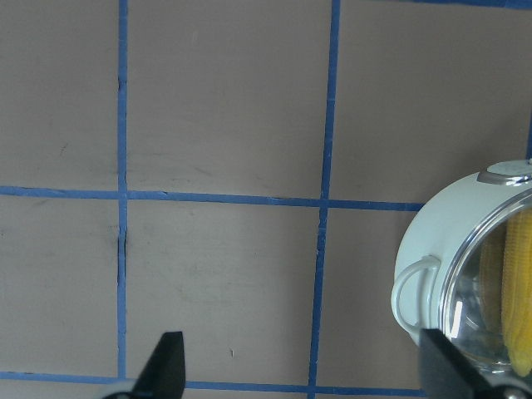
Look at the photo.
teleop check: sideways distance from claw to the corn @ (516, 307)? Roughly is fine. Spell it out. Answer: Right: two hundred forty-nine millimetres
From the fingertips, how far forward (along the gripper axis) is the corn @ (516, 307)? Roughly is fine. Spell it out. Answer: Two hundred thirty-five millimetres
